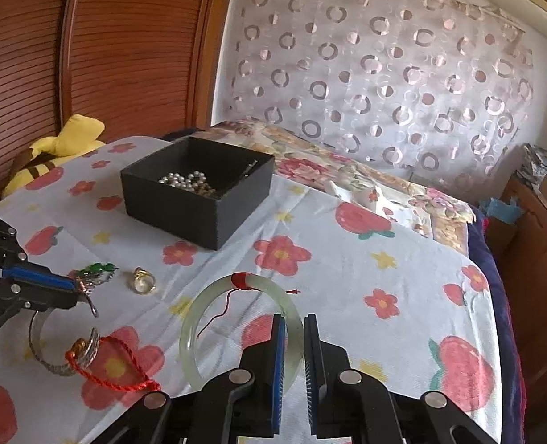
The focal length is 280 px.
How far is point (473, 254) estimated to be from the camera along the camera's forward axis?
82.6 cm

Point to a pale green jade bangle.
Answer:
(193, 334)

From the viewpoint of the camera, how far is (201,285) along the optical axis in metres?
0.22

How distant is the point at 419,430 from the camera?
51 mm

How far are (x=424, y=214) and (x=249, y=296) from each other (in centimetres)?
100.9

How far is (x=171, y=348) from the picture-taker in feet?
0.55

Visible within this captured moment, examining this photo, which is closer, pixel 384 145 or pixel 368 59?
pixel 368 59

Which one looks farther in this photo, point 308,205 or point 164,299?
point 308,205

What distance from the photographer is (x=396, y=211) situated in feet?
3.19

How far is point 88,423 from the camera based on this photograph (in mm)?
107

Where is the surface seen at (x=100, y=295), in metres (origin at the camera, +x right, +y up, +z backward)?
(-0.147, -0.056, -0.192)

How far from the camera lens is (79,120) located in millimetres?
562

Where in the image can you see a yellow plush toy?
(59, 142)

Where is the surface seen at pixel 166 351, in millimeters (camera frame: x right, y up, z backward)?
(-76, -86, -164)

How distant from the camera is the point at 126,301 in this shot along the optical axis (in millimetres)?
192

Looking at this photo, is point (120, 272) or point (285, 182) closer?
point (120, 272)

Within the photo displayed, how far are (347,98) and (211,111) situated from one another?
1.17 meters

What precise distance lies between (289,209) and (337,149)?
1847 mm

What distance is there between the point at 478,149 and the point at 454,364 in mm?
1971
